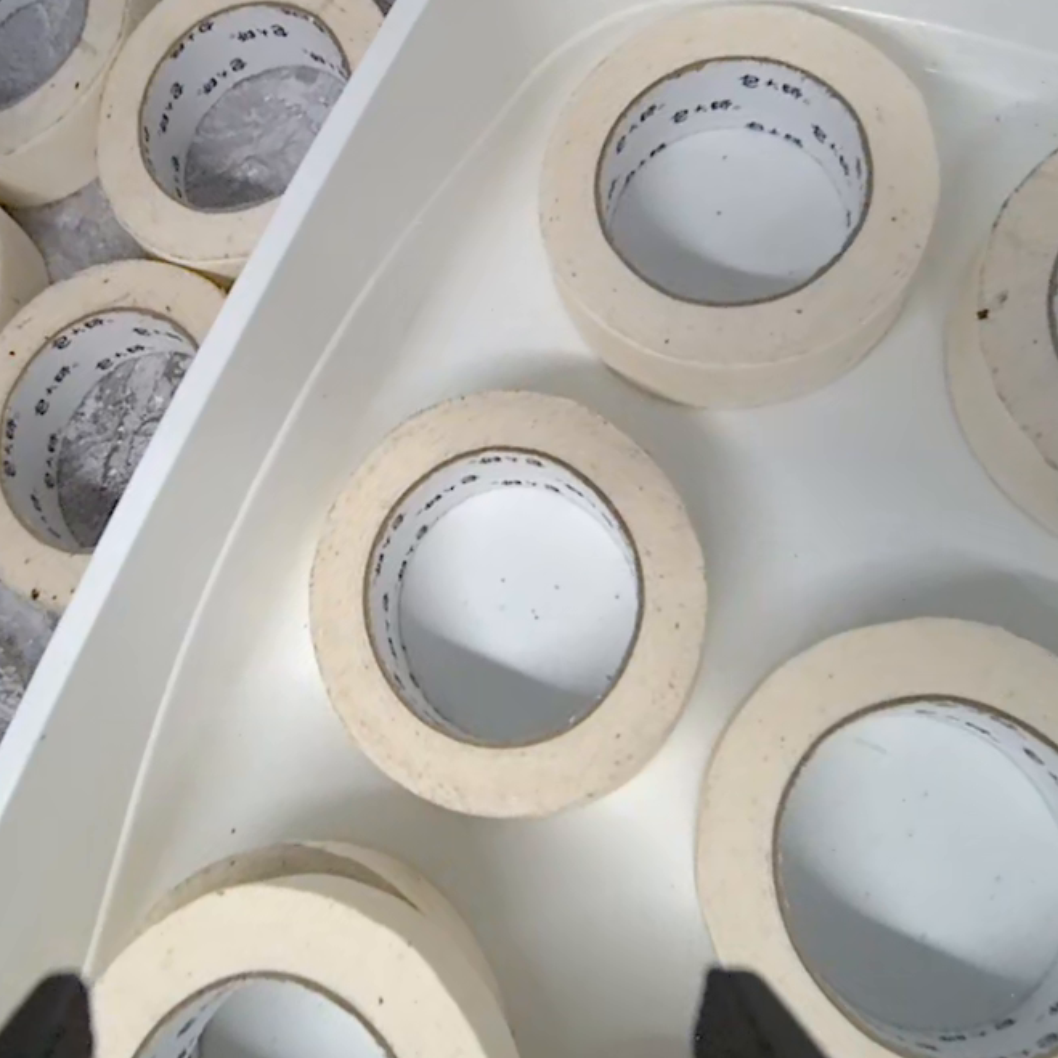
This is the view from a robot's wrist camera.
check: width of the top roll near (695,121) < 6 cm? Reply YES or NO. NO
